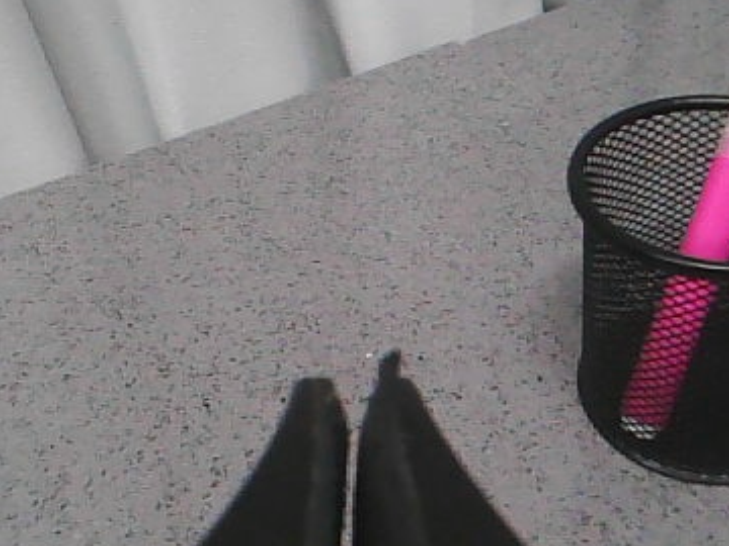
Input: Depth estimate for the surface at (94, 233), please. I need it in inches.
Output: Around 18.6 in.
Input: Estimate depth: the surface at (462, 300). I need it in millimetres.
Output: I'd say 413 mm.
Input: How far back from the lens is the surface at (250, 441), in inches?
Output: Depth: 14.6 in.
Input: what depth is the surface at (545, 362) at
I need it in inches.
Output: 15.1 in from the camera.
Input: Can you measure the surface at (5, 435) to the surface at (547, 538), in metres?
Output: About 0.202 m apart.
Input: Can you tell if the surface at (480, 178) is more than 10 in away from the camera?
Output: Yes
